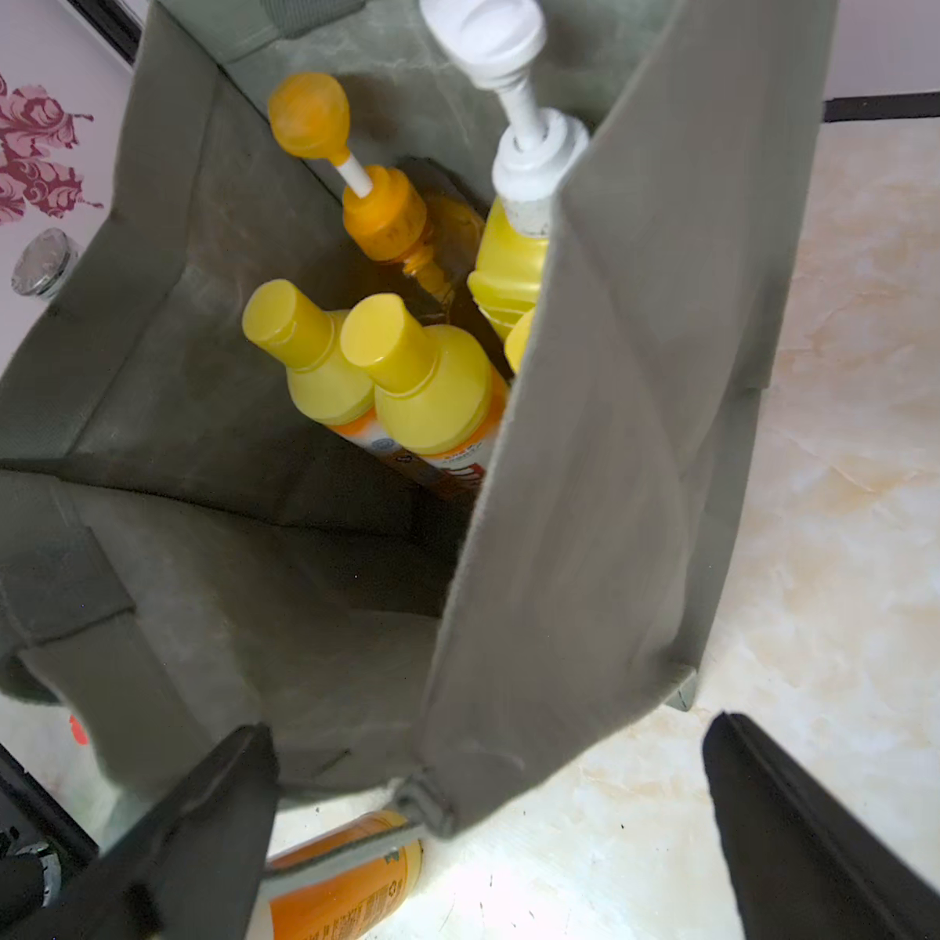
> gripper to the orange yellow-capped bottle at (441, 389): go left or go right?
left
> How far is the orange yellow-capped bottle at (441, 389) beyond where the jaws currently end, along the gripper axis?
13.6 centimeters
